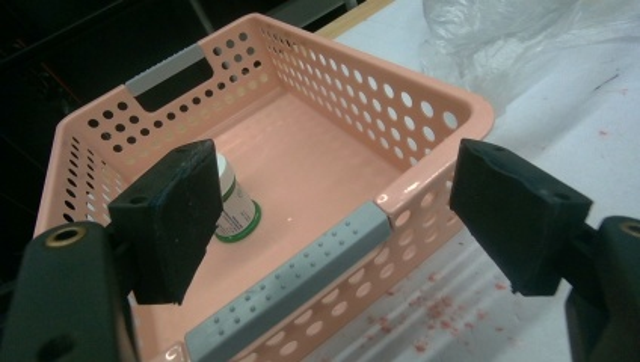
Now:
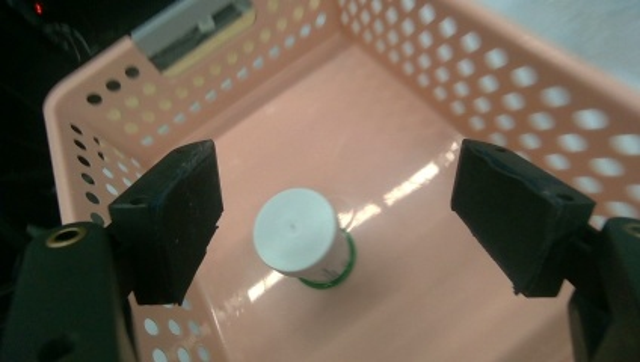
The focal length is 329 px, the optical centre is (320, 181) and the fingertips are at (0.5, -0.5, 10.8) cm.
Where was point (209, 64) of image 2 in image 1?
[179, 104]
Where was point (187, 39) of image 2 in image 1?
[163, 87]
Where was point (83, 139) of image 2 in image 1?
[79, 153]
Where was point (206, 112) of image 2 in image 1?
[176, 140]
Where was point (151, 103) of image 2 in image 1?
[135, 130]
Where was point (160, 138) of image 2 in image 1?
[140, 158]
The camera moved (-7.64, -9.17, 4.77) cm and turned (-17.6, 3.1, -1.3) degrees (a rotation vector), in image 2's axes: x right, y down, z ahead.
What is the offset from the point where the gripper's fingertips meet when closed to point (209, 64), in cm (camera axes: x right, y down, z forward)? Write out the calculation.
In image 1: (179, 104)
Lens distortion: small
With the camera's turn undone = (179, 104) rotated by (17.6, -3.1, 1.3) degrees = (139, -23)
Parallax in y = -23 − 64 = -87 px
Pixels from centre = -23 − 181 = -204 px
Depth = (focal length × move down − pixels from centre × move ahead) / parallax = (329 × (-9.17) − (-204) × 4.77) / (-87) = (-3016.93 − (-973.08)) / (-87) = -2043.85 / (-87) = 23.5 cm
Right of the camera = (x − centre x) × depth / focal length = (209 − 320) × 23.5 / 329 = -7.9 cm
Down from the camera = (y − centre y) × depth / focal length = (64 − 181) × 23.5 / 329 = -8.4 cm
Offset = (right, down, depth) − fingertips = (-7.9, -8.4, 23.5) − (0.5, -0.5, 10.8) = (-8.4, -7.9, 12.7) cm
Between the fingers? no
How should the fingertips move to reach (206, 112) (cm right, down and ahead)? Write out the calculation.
In image 1: (176, 140)
Lens distortion: small
With the camera's turn undone = (176, 140) rotated by (17.6, -3.1, 1.3) degrees = (141, 23)
Parallax in y = 23 − 112 = -89 px
Pixels from centre = 23 − 181 = -158 px
Depth = (focal length × move down − pixels from centre × move ahead) / parallax = (329 × (-9.17) − (-158) × 4.77) / (-89) = (-3016.93 − (-753.66)) / (-89) = -2263.27 / (-89) = 25.4 cm
Right of the camera = (x − centre x) × depth / focal length = (206 − 320) × 25.4 / 329 = -8.8 cm
Down from the camera = (y − centre y) × depth / focal length = (112 − 181) × 25.4 / 329 = -5.3 cm
Offset = (right, down, depth) − fingertips = (-8.8, -5.3, 25.4) − (0.5, -0.5, 10.8) = (-9.3, -4.8, 14.6) cm
Between the fingers? no
